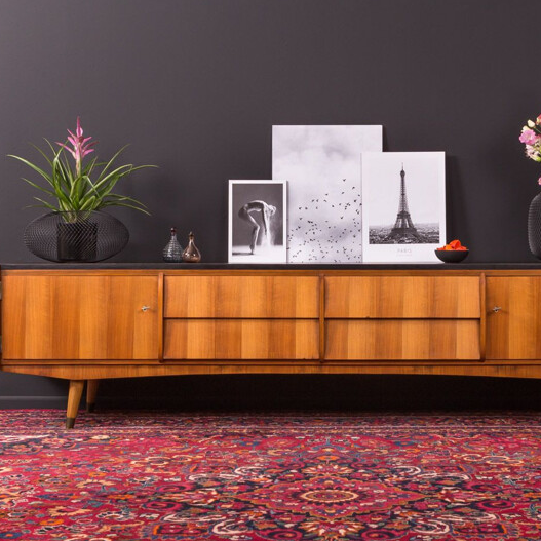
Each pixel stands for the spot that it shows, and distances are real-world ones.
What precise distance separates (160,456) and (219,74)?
1987 mm

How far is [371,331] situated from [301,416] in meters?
0.65

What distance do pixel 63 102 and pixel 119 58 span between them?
36cm

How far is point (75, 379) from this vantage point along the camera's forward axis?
332cm

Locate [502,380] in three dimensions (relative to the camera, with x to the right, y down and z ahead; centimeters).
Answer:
(117, 55, 371)

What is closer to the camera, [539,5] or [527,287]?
[527,287]

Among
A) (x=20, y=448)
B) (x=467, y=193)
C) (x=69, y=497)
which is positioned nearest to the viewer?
(x=69, y=497)

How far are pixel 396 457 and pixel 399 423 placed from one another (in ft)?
2.13

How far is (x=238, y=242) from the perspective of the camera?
3778 millimetres

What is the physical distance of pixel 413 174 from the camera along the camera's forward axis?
3.74 metres

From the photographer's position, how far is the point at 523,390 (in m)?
3.70

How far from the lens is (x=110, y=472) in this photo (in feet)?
8.51

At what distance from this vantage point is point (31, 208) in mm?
3894

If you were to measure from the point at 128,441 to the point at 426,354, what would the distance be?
130 centimetres

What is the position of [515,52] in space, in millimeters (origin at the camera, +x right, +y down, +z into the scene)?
(1240, -1101, 3748)

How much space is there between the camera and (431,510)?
6.82ft

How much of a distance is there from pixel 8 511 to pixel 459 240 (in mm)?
2457

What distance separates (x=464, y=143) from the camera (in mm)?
3752

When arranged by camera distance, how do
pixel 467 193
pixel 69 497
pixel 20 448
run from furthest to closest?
1. pixel 467 193
2. pixel 20 448
3. pixel 69 497

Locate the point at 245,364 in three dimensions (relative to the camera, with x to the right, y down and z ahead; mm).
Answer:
(-106, 410, 3269)

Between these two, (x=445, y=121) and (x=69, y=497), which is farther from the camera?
(x=445, y=121)

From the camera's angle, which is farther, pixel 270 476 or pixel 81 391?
pixel 81 391

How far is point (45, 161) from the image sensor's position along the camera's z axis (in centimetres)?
390
